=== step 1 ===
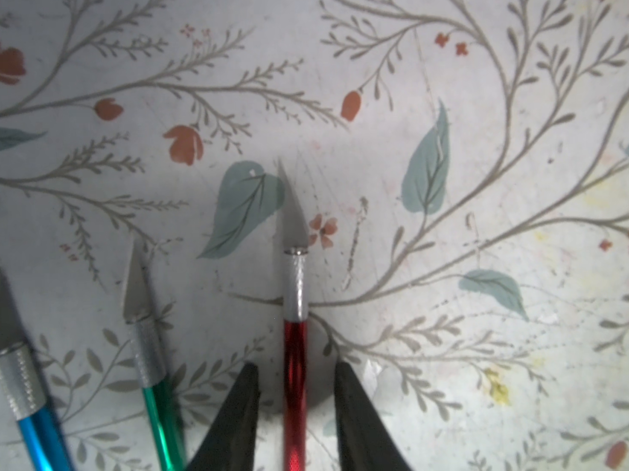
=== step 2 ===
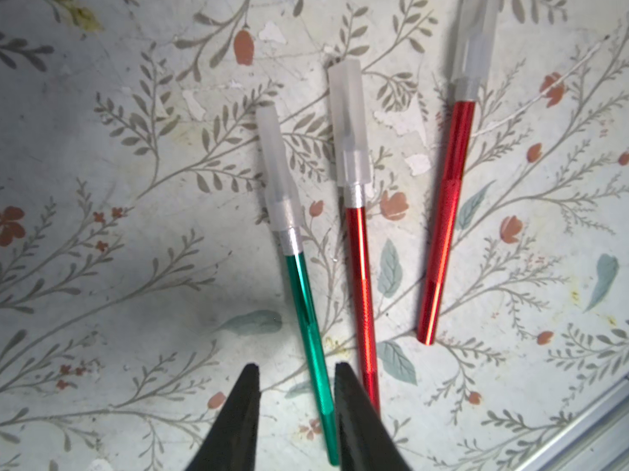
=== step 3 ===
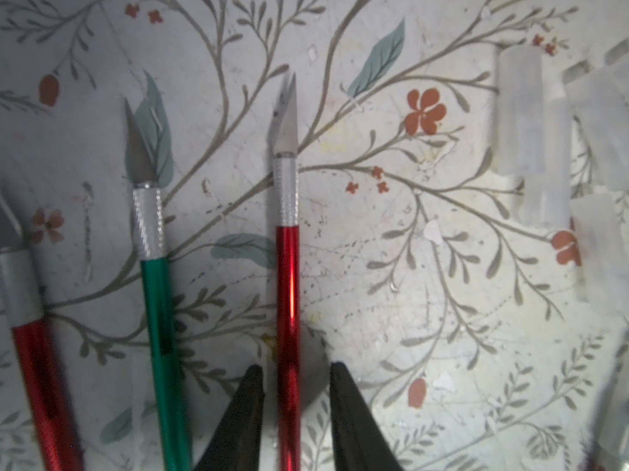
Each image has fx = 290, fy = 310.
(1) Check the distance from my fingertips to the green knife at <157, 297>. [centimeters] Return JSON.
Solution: {"answer_cm": 5.0}
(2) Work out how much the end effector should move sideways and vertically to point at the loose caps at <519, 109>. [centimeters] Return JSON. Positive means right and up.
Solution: {"right_cm": 7.8, "up_cm": 7.4}
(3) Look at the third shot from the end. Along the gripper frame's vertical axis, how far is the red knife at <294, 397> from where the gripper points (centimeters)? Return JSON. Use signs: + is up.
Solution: {"up_cm": -0.4}
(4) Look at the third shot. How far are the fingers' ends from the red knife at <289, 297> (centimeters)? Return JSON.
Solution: {"answer_cm": 2.6}
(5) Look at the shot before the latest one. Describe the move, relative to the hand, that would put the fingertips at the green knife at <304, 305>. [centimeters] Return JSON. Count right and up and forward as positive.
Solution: {"right_cm": 0.4, "up_cm": 0.7, "forward_cm": 2.3}
